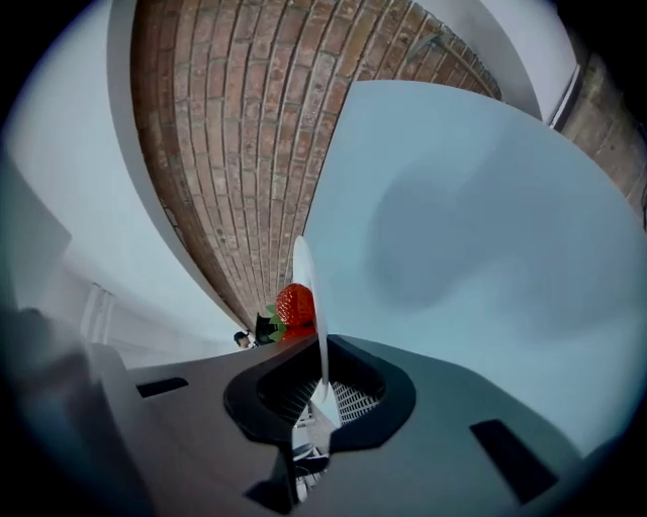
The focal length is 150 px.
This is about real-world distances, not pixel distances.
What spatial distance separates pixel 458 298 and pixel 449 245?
0.161ft

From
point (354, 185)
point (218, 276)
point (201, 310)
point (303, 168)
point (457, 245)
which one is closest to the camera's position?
point (457, 245)

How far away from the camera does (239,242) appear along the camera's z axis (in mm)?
769

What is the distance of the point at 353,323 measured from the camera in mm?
283

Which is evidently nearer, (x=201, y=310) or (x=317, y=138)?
(x=317, y=138)

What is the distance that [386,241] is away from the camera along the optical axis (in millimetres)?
208

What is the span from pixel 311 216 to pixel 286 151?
0.268 m

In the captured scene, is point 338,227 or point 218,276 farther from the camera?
point 218,276

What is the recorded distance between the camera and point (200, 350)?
2.498 m

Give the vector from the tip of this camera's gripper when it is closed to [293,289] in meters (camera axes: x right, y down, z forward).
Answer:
(-0.017, -0.027, 0.011)

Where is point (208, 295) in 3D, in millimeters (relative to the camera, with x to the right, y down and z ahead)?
(-863, 289, 972)

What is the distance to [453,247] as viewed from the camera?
116 mm

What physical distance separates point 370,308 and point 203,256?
3.293 ft

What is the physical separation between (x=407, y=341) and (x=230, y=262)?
1.012 meters

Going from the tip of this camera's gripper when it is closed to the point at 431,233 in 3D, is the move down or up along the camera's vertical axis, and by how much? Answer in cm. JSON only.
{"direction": "up", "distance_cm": 7.7}

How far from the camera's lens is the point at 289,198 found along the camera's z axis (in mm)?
609

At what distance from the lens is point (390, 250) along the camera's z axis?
199 millimetres

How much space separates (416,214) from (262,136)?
0.510 meters

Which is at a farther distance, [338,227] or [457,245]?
[338,227]

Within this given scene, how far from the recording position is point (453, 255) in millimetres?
116

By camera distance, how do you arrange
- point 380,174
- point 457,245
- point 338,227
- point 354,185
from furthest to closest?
point 338,227 > point 354,185 > point 380,174 > point 457,245

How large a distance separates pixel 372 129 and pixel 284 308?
32.3 centimetres

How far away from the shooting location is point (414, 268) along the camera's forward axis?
0.159 meters

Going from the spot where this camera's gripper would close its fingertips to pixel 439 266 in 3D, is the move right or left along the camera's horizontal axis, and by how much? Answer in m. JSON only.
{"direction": "right", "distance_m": 0.121}

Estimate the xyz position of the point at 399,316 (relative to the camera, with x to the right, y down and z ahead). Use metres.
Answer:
(0.096, 0.075, 0.174)

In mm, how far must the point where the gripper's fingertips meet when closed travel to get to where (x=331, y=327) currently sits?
314

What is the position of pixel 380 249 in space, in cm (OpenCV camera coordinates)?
(8.4, -1.0, 21.9)
